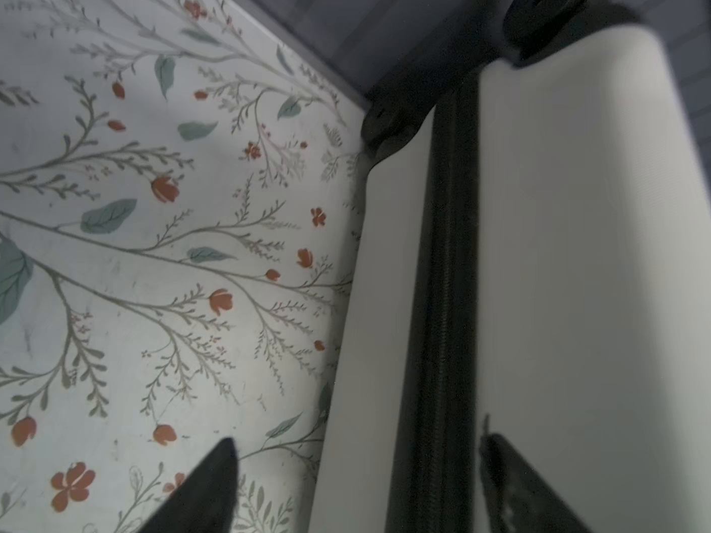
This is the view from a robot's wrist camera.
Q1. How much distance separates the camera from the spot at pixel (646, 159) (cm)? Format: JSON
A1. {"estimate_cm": 14.6}

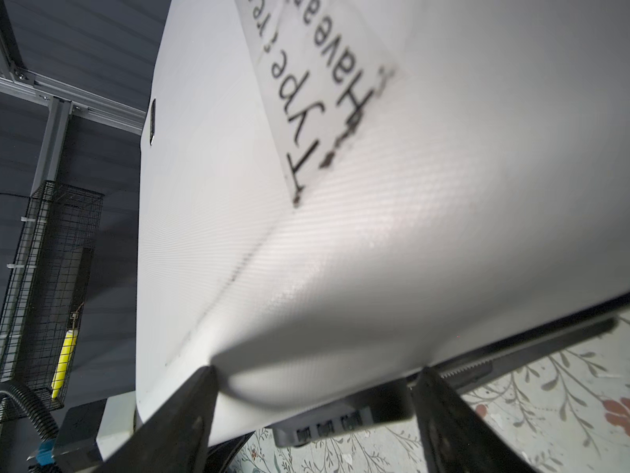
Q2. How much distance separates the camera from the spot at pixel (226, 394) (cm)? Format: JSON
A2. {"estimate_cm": 10.0}

